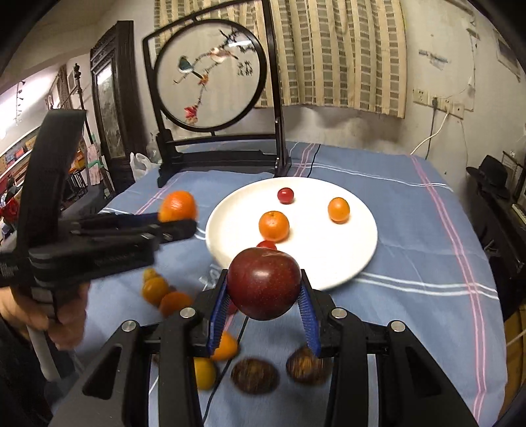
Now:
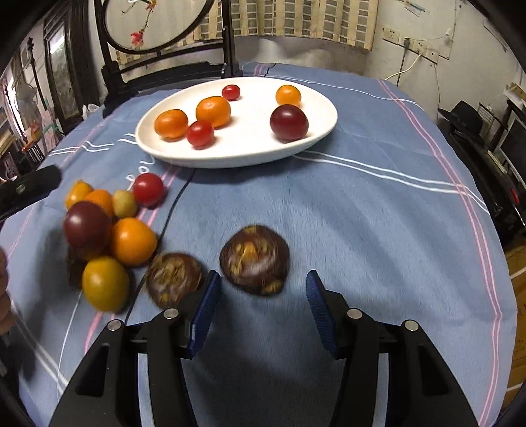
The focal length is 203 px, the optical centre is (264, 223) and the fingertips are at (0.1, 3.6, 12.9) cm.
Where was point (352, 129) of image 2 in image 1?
[388, 236]
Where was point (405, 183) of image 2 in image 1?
[424, 292]
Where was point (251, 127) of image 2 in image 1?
[307, 241]
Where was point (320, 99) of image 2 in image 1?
[363, 211]
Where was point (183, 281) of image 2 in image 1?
[261, 377]
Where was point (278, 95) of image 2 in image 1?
[329, 208]
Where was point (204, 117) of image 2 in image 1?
[268, 232]
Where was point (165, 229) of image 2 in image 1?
[241, 335]
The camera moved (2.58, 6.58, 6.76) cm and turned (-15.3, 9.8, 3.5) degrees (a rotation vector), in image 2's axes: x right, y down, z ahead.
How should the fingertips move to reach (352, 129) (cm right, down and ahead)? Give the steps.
In image 1: (388, 236)
Lens distortion: too large to triangulate
Depth ≈ 24.5 cm
Right of the camera ≈ 12.5 cm
Down from the camera ≈ -13.4 cm
Offset = (right, down, depth) - fingertips = (12.5, -13.4, 24.5) - (0.1, 3.6, 12.9) = (12.4, -17.0, 11.6) cm
If I closed now, would that point be between the fingertips? no
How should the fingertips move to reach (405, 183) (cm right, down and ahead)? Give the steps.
In image 1: (424, 292)
Lens distortion: too large to triangulate
Depth ≈ 17.9 cm
Right of the camera ≈ 15.5 cm
Down from the camera ≈ -4.4 cm
Offset = (right, down, depth) - fingertips = (15.5, -4.4, 17.9) - (0.1, 3.6, 12.9) = (15.4, -8.0, 5.0) cm
If I closed now, would that point be between the fingertips? no
